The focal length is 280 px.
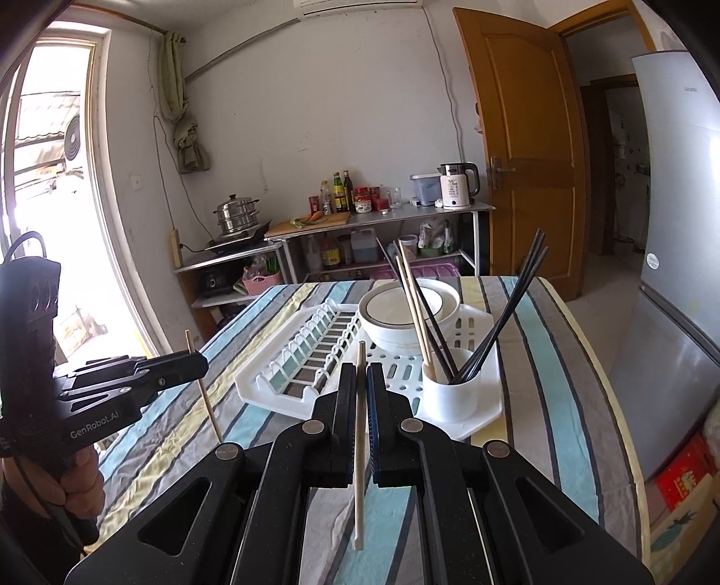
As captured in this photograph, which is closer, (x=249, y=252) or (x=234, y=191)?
(x=249, y=252)

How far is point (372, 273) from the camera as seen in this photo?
1.749 metres

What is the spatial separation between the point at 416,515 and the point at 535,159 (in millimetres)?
1701

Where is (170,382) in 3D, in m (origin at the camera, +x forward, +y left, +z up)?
(0.144, 0.120, -0.051)

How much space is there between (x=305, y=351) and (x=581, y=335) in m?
0.488

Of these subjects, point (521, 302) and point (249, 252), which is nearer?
point (521, 302)

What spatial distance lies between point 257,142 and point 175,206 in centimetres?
67.3

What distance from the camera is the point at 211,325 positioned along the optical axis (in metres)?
1.714

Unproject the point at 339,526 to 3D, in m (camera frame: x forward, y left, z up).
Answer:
(0.202, 0.018, -0.216)

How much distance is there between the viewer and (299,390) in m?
0.384

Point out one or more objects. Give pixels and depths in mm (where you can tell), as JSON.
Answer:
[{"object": "pale chopstick", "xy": [359, 450]}, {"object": "striped table", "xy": [540, 360], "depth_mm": 345}]

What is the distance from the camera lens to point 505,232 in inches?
55.08

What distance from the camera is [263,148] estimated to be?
5.095ft

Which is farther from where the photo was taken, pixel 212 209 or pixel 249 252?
pixel 212 209

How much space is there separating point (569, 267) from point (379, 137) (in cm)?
152.5

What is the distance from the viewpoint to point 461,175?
1.193 metres

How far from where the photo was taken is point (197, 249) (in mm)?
1651

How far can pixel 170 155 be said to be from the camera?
1.295 meters
